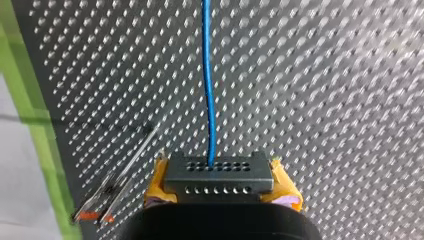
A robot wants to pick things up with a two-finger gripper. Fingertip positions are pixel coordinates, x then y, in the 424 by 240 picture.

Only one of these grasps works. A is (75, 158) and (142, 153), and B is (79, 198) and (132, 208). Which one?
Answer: B

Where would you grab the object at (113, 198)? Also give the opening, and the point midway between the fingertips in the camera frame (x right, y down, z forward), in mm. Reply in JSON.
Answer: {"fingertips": [[76, 201], [136, 198]], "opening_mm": 65, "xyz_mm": [-102, 68, 287]}

